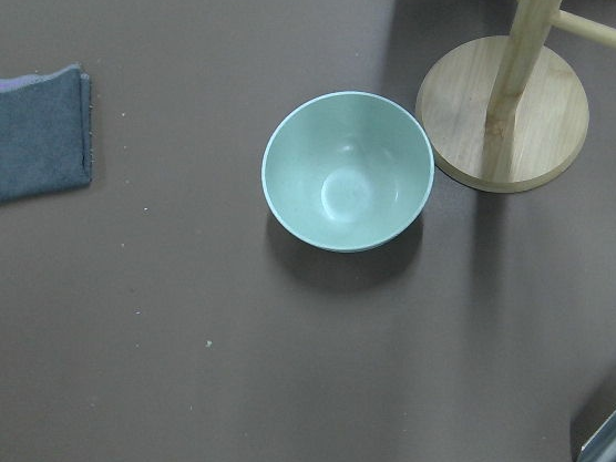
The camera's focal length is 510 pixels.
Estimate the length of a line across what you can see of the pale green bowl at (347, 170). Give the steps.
Real size ~ 13.3 cm
Edges: (260, 171), (434, 171)
Apparent size = 434 - 260 = 174 px
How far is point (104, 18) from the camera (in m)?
0.518
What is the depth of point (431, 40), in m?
0.485
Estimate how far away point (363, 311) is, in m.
0.421
